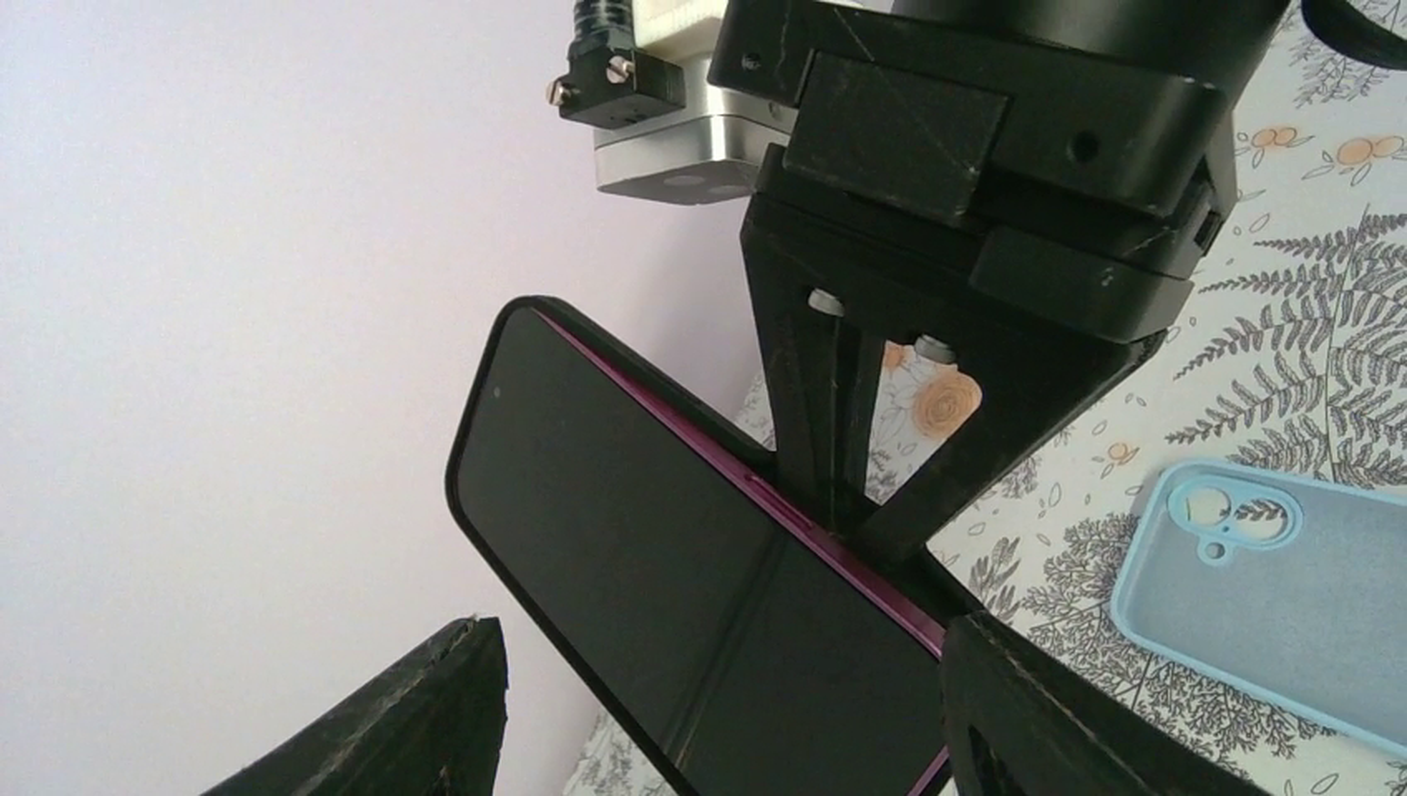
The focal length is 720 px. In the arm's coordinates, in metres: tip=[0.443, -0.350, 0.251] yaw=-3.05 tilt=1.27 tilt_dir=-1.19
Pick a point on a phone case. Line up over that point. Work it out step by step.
Phone case: at (1263, 584)
Going straight down, the gripper lands: below the picture
Error right in the picture ≈ 0.042 m
Error up in the picture ≈ 0.079 m
Picture right, in the arm's axes = (cos(yaw), sin(yaw)) = (cos(-3.05), sin(-3.05)) = (-0.996, -0.091)
Picture up, in the arm's axes = (-sin(yaw), cos(yaw)) = (0.091, -0.996)
Move = error right × picture right + error up × picture up = 0.042 × (-0.996, -0.091) + 0.079 × (0.091, -0.996) = (-0.035, -0.083) m
New position = tip + move = (0.443, -0.350) + (-0.035, -0.083) = (0.408, -0.433) m
Length of the move = √((-0.035)² + (-0.083)²) = 0.090 m
Lined up to begin with (within 0.02 m)? 0.090 ≥ 0.02, so no
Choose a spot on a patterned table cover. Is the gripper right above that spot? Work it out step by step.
Patterned table cover: at (1273, 385)
Going straight down, the gripper lands: below the picture
Error right in the picture ≈ 0.079 m
Error up in the picture ≈ 0.150 m
Picture right, in the arm's axes = (cos(yaw), sin(yaw)) = (cos(-3.05), sin(-3.05)) = (-0.996, -0.091)
Picture up, in the arm's axes = (-sin(yaw), cos(yaw)) = (0.091, -0.996)
Move = error right × picture right + error up × picture up = 0.079 × (-0.996, -0.091) + 0.150 × (0.091, -0.996) = (-0.065, -0.157) m
New position = tip + move = (0.443, -0.350) + (-0.065, -0.157) = (0.378, -0.507) m
Length of the move = √((-0.065)² + (-0.157)²) = 0.170 m
Lined up (within 0.02 m)? 0.170 ≥ 0.02, so no
